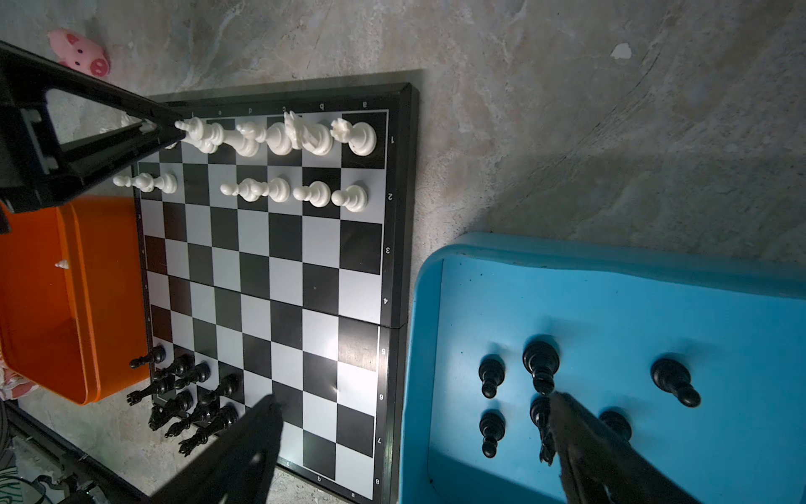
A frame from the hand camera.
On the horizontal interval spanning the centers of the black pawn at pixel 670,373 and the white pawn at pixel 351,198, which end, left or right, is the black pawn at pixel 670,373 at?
right
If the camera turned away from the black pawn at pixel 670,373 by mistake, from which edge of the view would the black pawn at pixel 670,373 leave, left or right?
right
